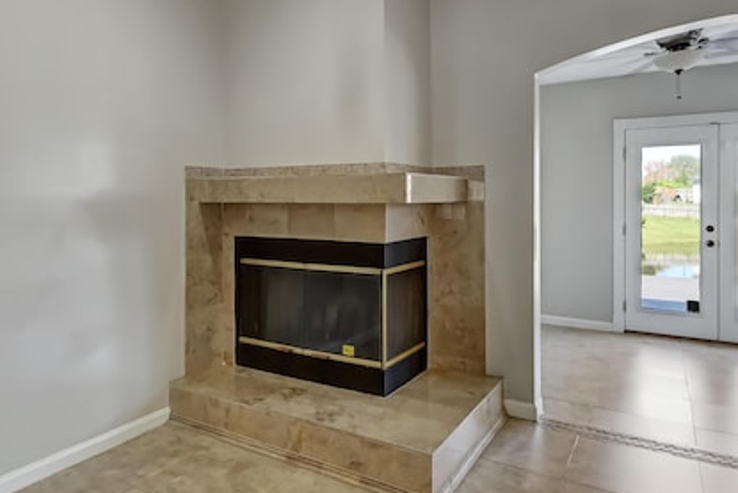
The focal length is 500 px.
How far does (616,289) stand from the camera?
212 inches

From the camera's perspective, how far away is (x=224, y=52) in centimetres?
332

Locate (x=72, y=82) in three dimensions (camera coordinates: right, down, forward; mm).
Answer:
(-1527, -843, 2440)

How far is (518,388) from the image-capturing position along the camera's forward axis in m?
3.25

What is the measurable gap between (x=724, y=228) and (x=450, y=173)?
10.8 ft

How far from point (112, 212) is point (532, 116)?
250cm

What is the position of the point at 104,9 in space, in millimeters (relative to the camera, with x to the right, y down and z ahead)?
(-1442, -1289, 2558)

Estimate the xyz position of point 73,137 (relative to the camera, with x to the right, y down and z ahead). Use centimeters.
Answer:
(-152, -56, 247)

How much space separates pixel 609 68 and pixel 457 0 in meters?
2.28

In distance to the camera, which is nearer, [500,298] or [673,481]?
[673,481]

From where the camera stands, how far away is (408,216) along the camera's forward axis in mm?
3067

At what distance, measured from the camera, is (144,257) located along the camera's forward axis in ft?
9.60

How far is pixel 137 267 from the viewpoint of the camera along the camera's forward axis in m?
2.89

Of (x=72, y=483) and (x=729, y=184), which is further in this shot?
(x=729, y=184)

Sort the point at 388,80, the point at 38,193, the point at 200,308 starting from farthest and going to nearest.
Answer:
1. the point at 200,308
2. the point at 388,80
3. the point at 38,193

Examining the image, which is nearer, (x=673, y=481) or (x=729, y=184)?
(x=673, y=481)

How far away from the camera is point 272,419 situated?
273 cm

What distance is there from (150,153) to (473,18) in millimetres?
2200

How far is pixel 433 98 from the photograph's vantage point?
131 inches

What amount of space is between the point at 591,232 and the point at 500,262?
271 cm

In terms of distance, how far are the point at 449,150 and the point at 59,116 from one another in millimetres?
2262

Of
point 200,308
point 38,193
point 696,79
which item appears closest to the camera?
point 38,193

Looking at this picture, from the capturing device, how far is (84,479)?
2465 mm
